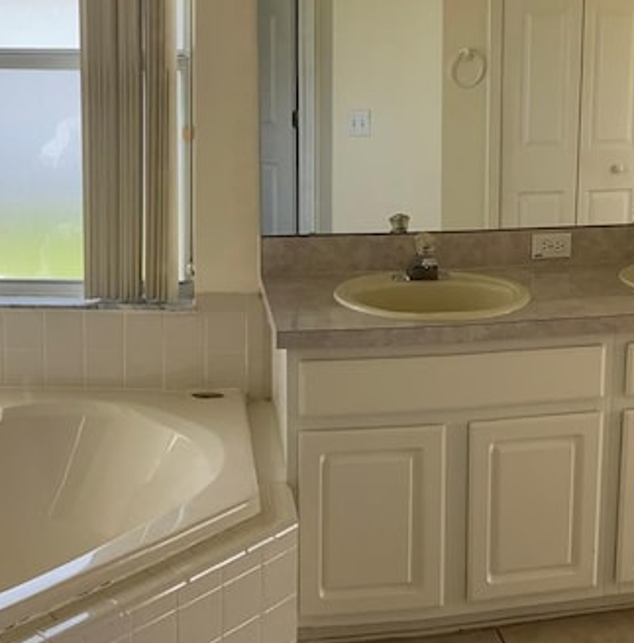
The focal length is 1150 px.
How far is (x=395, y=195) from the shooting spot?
9.95 feet

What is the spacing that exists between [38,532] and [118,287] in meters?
0.67

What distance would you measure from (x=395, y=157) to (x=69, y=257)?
91 cm

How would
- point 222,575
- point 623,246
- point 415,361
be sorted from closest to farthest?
point 222,575 → point 415,361 → point 623,246

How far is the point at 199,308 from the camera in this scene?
2.97 metres

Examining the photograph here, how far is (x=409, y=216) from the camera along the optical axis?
3.06 meters

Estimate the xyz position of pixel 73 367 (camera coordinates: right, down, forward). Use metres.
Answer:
(-0.63, 0.12, 2.97)

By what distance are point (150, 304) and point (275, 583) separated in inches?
36.9

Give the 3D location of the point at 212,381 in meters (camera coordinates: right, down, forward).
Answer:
(-0.27, 0.16, 3.01)

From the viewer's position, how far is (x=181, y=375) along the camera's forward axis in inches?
118

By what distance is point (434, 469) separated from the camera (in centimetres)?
266

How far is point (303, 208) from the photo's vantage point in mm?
2992

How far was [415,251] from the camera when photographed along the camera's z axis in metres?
3.08

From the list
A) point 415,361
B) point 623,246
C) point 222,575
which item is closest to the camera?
point 222,575

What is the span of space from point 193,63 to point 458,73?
0.69 m

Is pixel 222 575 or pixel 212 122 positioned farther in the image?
pixel 212 122

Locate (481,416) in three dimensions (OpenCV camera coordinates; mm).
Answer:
(382, 221, 2665)

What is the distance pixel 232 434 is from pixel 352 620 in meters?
0.53

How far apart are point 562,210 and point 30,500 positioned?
1598 millimetres

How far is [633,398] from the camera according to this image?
109 inches

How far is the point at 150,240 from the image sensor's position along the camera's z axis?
2.95 meters

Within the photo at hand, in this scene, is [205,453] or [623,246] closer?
[205,453]
